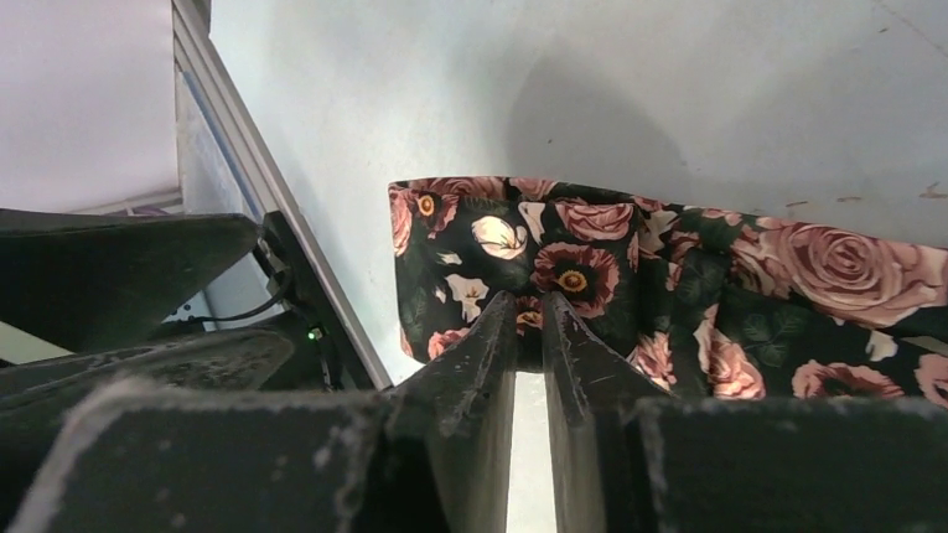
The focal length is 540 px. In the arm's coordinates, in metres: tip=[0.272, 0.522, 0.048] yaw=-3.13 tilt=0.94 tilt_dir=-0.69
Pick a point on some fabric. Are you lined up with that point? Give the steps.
Fabric: pixel (754, 306)
Going straight down, the gripper lands at: (527, 300)
Gap right in the image ≈ 0.052 m
Gap up in the image ≈ 0.007 m
Image right, in the arm's axes = (cos(yaw), sin(yaw)) = (cos(-3.13), sin(-3.13)) = (-1.000, -0.012)
Image up, in the arm's axes = (-sin(yaw), cos(yaw)) = (0.012, -1.000)
Move = gap right × image right + gap up × image up = 0.052 × (-1.000, -0.012) + 0.007 × (0.012, -1.000) = (-0.052, -0.008) m
New position = tip + move = (0.272, 0.522) + (-0.052, -0.008) = (0.220, 0.514) m
Distance to move = √((-0.052)² + (-0.008)²) = 0.053 m
Lined up (within 0.02 m)? 0.053 ≥ 0.02, so no
